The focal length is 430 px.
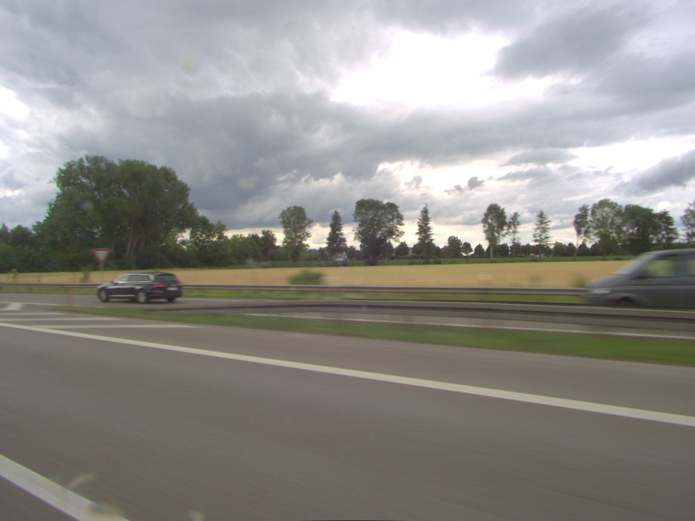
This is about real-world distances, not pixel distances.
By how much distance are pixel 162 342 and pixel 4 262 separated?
287 feet

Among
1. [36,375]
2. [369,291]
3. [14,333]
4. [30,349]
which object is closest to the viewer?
[36,375]

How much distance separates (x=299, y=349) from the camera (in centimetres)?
806

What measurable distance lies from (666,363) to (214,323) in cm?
1029

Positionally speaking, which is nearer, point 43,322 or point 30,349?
point 30,349

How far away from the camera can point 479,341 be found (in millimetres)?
8381

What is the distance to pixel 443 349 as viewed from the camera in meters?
7.97

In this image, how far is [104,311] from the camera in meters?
15.2

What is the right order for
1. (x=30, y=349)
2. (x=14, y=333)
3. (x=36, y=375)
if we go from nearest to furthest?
(x=36, y=375) < (x=30, y=349) < (x=14, y=333)

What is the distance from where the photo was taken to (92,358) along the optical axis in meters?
7.43

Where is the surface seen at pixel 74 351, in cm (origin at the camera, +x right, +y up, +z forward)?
(-513, -165, 803)

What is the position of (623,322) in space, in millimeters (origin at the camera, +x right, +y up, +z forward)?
(4740, -1027, 7276)

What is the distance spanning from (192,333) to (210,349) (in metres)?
2.41

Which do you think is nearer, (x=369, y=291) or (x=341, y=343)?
(x=341, y=343)

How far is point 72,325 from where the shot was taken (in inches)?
471

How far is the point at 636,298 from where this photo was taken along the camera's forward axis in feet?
35.4

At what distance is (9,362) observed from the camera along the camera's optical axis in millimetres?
7075

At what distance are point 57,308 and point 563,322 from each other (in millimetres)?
18015

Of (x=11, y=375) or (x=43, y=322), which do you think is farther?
(x=43, y=322)

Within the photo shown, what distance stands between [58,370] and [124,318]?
7.93 meters

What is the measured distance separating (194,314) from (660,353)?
1171 cm

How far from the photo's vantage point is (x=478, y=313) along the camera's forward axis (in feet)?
28.2

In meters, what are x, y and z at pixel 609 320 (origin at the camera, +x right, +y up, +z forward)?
(4.57, -1.00, 7.37)
